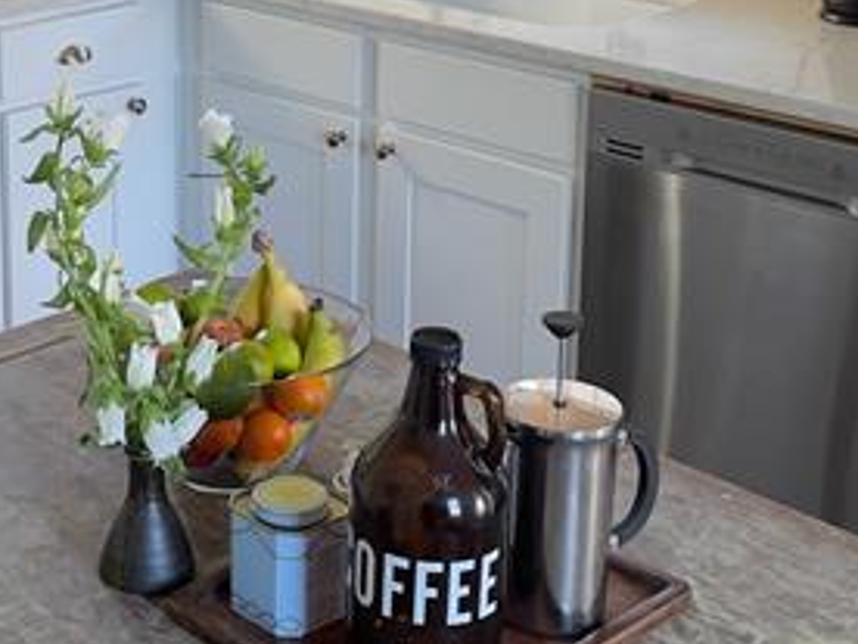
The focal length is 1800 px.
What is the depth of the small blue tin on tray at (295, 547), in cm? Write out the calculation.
Edge pixels: (286, 474), (286, 641)
Physical size ≈ 13.1 cm
Apparent size = 641 - 474 = 167 px
Distance from the camera = focal length × physical size / apparent size = 1800 × 13.1 / 167 = 141.2 cm
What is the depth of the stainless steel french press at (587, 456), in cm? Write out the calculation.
Edge pixels: (573, 310), (579, 640)
Physical size ≈ 25.6 cm
Apparent size = √((579 - 573)² + (640 - 310)²) = 330 px
Distance from the camera = focal length × physical size / apparent size = 1800 × 25.6 / 330 = 139.6 cm
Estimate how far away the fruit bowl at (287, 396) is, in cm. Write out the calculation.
Edge pixels: (361, 316), (195, 488)
Physical size ≈ 20.5 cm
Apparent size = √((361 - 195)² + (488 - 316)²) = 239 px
Distance from the camera = focal length × physical size / apparent size = 1800 × 20.5 / 239 = 154.4 cm
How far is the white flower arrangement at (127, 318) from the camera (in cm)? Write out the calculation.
Edge pixels: (115, 120), (118, 450)
Physical size ≈ 26.7 cm
Apparent size = √((118 - 115)² + (450 - 120)²) = 330 px
Distance from the camera = focal length × physical size / apparent size = 1800 × 26.7 / 330 = 145.6 cm
